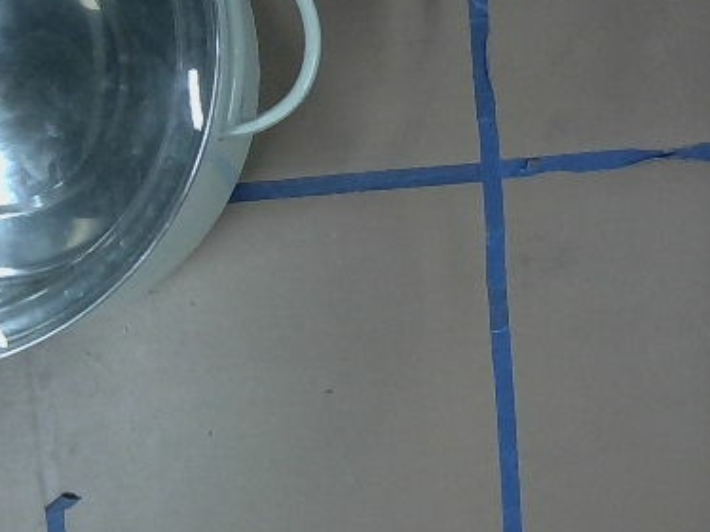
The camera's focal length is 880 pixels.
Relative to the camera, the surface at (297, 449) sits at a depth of 47.1 centimetres.
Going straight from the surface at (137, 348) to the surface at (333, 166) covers 14.0 centimetres.
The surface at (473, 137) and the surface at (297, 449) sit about 18.9 centimetres from each other.
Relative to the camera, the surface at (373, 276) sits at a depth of 45.9 centimetres.
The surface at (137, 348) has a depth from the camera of 46.2 centimetres.
